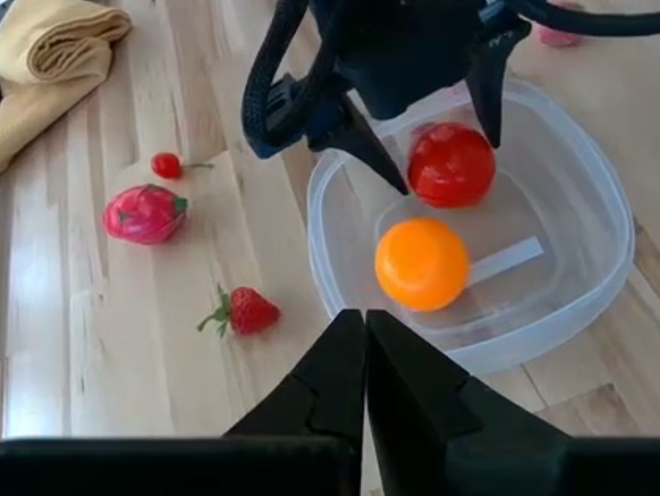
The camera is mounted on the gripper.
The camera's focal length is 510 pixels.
Would a 0.09 m slot accommodate the orange ball widthwise?
Options: No | Yes
Yes

What gripper opening do I need for the red tomato?
Options: 0.051 m | 0.034 m
0.051 m

